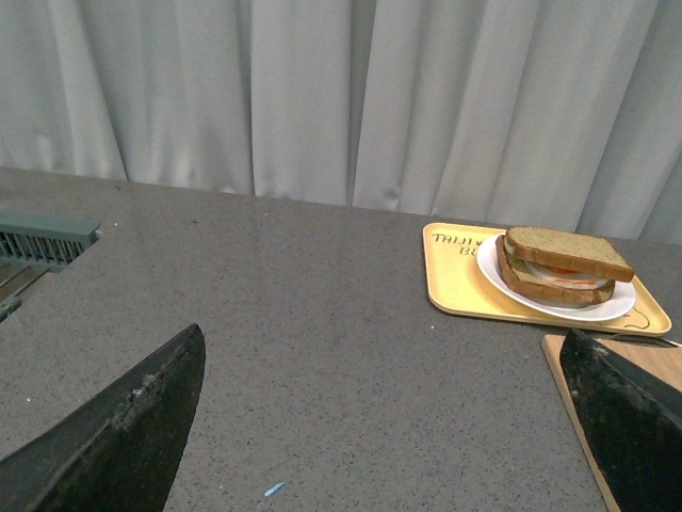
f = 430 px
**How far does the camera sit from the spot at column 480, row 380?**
45 centimetres.

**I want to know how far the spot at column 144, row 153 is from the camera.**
79 centimetres.

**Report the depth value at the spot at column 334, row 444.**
37 centimetres.

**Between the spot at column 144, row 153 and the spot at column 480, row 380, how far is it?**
70 centimetres.

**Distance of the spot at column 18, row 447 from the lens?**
36 centimetres.

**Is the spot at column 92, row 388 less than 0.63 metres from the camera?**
Yep.

